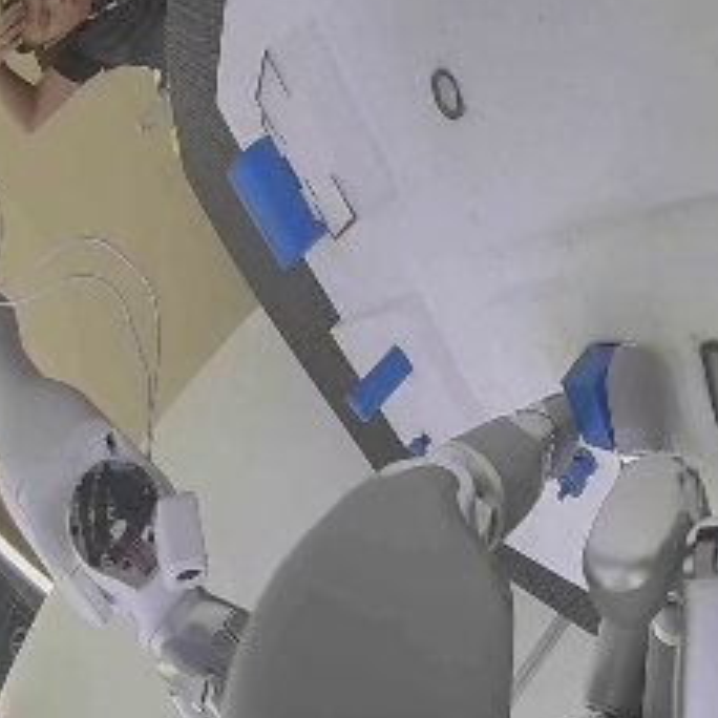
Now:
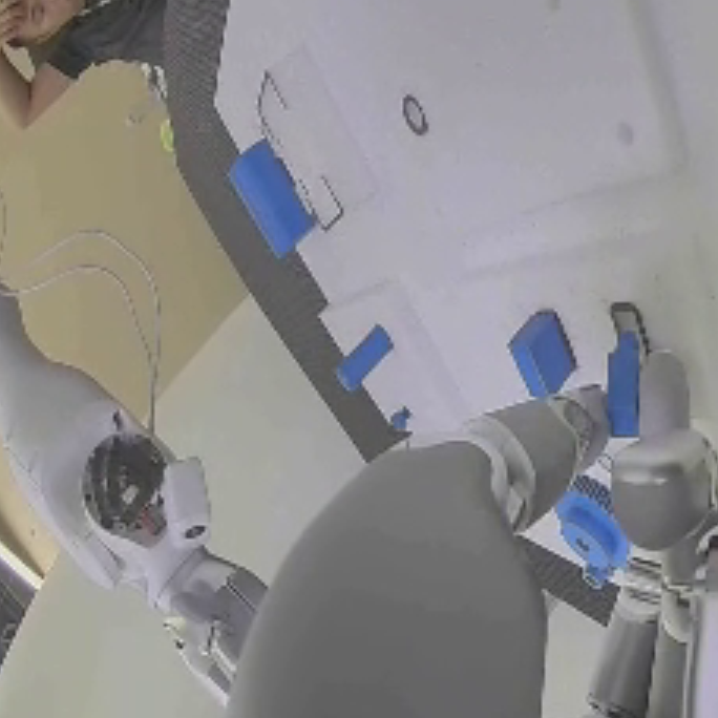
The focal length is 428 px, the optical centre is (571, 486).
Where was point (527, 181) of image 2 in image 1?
[603, 178]
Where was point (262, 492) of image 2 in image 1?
[275, 505]
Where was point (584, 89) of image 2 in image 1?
[701, 55]
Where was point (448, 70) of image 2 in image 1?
[497, 30]
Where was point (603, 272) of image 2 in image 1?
[696, 301]
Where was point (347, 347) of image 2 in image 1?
[363, 370]
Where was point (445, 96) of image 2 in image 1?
[490, 67]
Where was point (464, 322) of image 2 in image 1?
[500, 348]
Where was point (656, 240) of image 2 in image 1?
out of view
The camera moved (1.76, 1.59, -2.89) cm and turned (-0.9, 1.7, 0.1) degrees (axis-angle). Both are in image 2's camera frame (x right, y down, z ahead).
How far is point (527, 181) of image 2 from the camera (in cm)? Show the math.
Same point in image 1: (603, 178)
Lens distortion: too large to triangulate
Estimated depth ≈ 11.5 cm
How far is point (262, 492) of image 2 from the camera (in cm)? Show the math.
Same point in image 1: (275, 505)
Lens distortion: too large to triangulate
Estimated depth ≈ 128.3 cm
